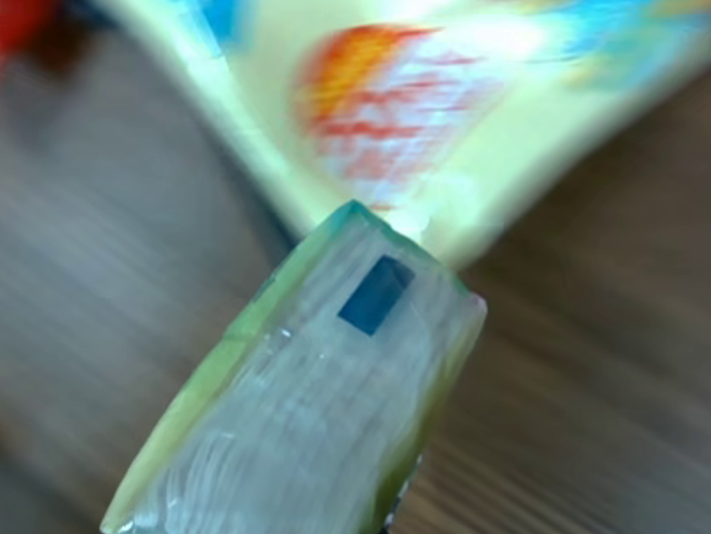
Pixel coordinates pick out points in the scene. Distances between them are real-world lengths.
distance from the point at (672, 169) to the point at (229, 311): 12.4 centimetres
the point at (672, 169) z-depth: 14.1 centimetres
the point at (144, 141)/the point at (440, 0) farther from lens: the point at (144, 141)
